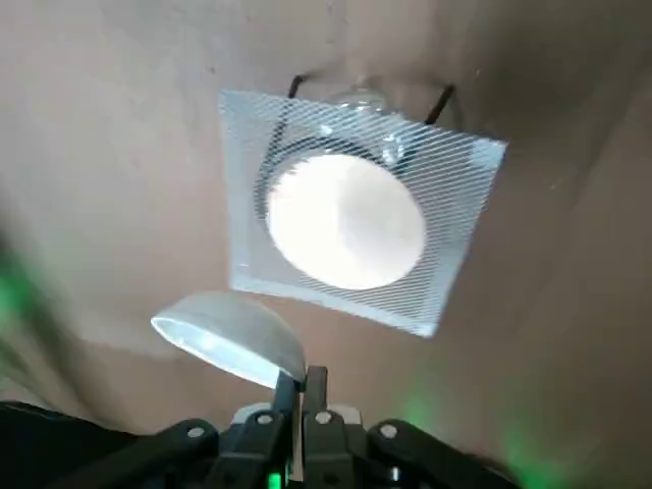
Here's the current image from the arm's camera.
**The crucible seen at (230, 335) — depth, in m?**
The depth is 0.135 meters.

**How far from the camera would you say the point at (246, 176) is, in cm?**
Somewhere near 19.9 centimeters.

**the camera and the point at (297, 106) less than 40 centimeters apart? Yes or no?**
yes

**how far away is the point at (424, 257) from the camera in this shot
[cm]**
That's 20.0 centimeters.

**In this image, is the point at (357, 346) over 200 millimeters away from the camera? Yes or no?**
yes

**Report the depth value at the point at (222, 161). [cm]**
35.0 centimeters, roughly.

